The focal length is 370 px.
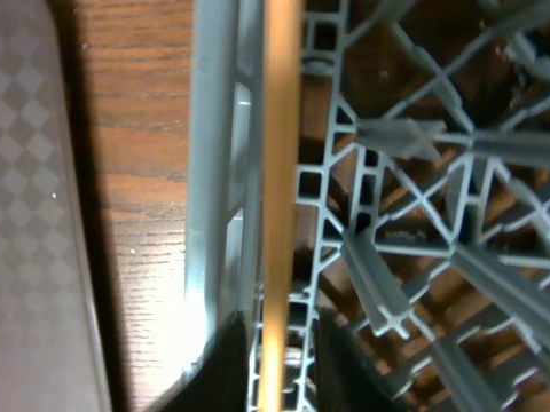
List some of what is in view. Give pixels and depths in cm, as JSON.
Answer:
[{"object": "wooden chopstick", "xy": [280, 136], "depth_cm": 8.2}]

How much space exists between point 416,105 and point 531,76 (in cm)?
5.3

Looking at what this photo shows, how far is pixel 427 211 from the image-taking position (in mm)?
170

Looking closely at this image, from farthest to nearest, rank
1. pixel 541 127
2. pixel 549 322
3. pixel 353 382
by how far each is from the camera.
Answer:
pixel 541 127, pixel 549 322, pixel 353 382

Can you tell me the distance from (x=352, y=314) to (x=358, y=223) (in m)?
0.06

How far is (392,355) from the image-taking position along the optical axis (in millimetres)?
208

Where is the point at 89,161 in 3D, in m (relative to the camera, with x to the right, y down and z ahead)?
(-0.099, -0.024, 0.197)

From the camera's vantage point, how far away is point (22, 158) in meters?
0.20

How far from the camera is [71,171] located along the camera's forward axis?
19.5cm

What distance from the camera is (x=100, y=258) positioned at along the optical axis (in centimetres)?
20.8

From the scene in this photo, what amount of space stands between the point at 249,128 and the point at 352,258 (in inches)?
2.75

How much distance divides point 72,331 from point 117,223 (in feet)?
0.24

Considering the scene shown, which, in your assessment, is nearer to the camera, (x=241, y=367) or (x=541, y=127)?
(x=241, y=367)

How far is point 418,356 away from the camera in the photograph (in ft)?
0.64

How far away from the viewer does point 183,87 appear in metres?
0.19

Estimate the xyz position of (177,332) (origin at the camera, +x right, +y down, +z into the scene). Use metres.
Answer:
(-0.057, 0.073, 0.215)

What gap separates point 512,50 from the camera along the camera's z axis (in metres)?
0.17

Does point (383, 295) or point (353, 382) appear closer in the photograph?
point (353, 382)
